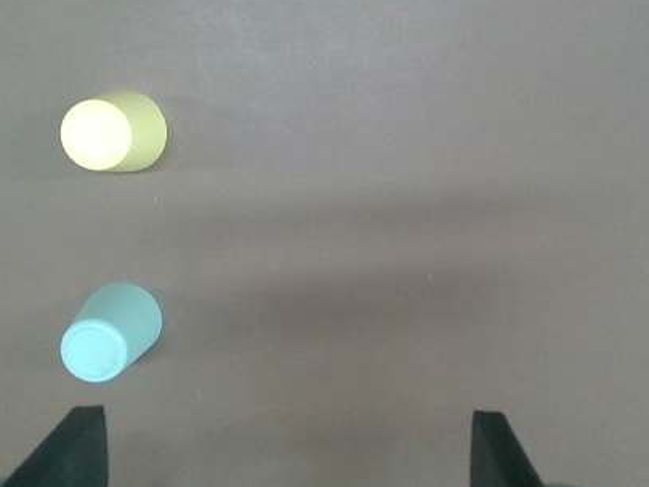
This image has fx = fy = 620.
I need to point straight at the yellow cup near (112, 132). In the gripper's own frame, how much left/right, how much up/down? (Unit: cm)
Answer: left: 16.4cm; up: 7.5cm
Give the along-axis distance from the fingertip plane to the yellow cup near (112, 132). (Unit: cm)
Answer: 34.2cm
